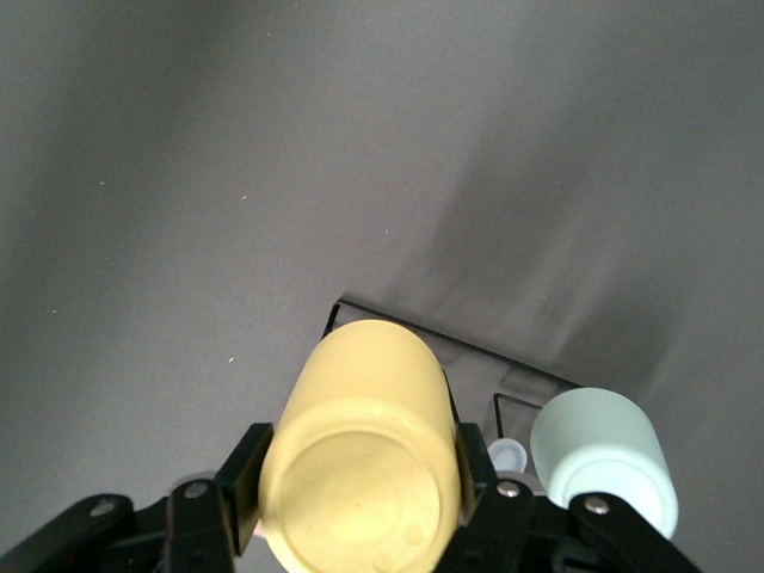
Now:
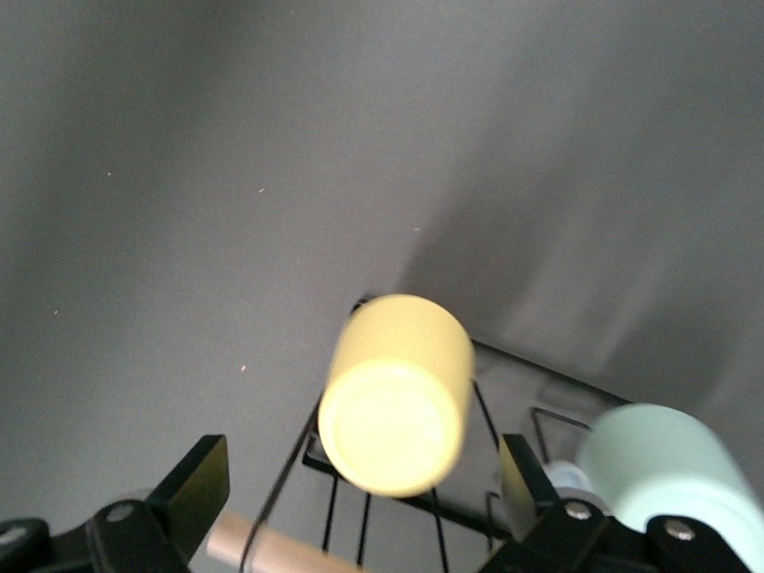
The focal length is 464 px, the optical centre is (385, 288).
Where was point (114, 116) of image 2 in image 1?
[104, 127]
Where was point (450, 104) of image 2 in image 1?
[417, 117]
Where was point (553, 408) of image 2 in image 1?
[513, 394]
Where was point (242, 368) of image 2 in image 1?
[230, 359]
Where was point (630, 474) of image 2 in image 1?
[562, 448]
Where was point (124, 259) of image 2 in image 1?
[117, 261]
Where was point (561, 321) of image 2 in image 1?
[520, 315]
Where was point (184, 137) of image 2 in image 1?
[171, 148]
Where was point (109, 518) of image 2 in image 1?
on the gripper
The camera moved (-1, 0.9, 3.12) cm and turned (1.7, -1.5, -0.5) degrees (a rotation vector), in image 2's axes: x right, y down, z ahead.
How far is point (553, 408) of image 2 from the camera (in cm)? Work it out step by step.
Same point in image 1: (513, 394)
Lens distortion: small
Without the rotation = (513, 394) rotated by (-1.7, 1.5, 0.5) degrees = (526, 411)
Disparity in x = 526 - 553 = -27 px
Pixels from centre = 526 - 385 = 141 px
Depth = (focal length * move right - pixels from centre * move ahead) / disparity = (464 * (-1) - 141 * 3.12) / (-27) = (-464 - 439.92) / (-27) = -903.92 / (-27) = 33.5 cm
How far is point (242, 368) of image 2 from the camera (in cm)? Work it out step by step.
Same point in image 1: (230, 359)
Lens distortion: small
Without the rotation = (230, 359) rotated by (-1.7, 1.5, 0.5) degrees = (242, 371)
Disparity in y = 371 - 368 = 3 px, too small to triangulate
Depth by eye ~ 34.6 cm
